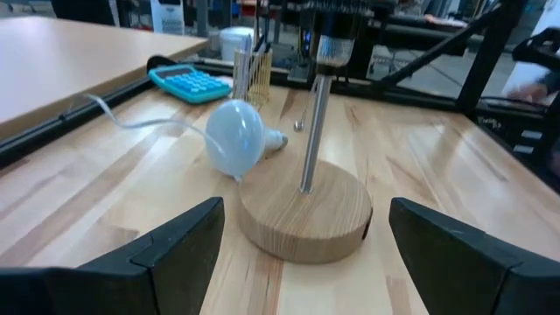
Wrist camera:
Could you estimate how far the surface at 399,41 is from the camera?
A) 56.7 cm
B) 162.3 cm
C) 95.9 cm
C
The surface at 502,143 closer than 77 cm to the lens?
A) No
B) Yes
B
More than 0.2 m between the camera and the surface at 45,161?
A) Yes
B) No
A
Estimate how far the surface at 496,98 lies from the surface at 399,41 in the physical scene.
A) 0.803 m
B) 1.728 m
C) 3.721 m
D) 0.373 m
D
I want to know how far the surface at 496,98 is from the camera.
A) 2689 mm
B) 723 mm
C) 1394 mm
B
